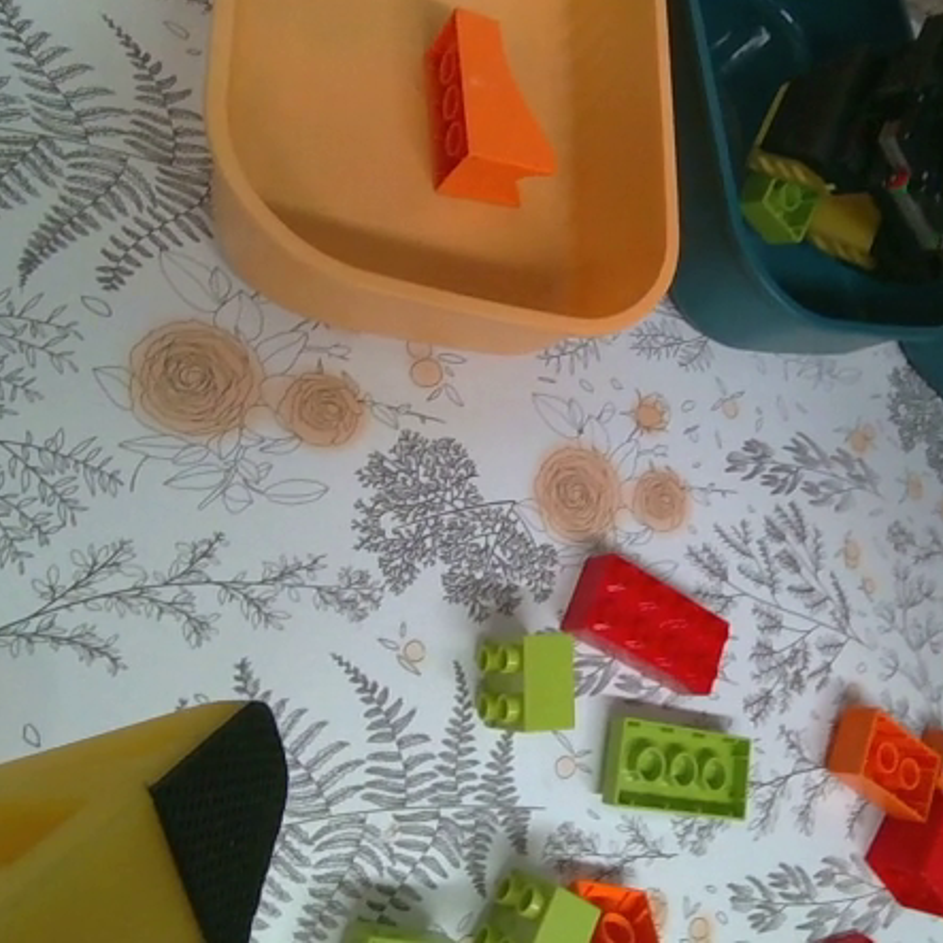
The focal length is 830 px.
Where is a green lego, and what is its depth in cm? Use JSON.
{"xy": [665, 767], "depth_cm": 31.6}
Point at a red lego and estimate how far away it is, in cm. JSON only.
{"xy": [637, 618], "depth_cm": 31.7}
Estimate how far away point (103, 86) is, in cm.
27.5
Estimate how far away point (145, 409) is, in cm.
25.9
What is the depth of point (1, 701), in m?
0.223
